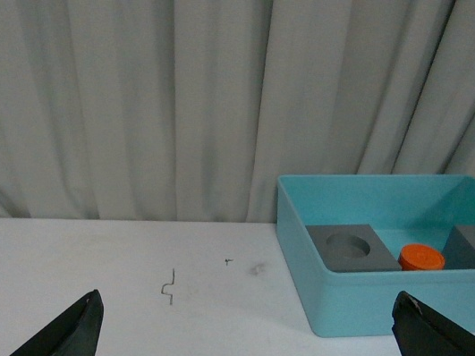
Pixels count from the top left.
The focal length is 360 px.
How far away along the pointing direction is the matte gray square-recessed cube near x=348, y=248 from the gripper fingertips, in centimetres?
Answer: 28.1 centimetres.
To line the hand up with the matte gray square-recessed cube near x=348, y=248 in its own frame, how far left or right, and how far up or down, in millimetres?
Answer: Shift 162 millimetres right and 177 millimetres down.
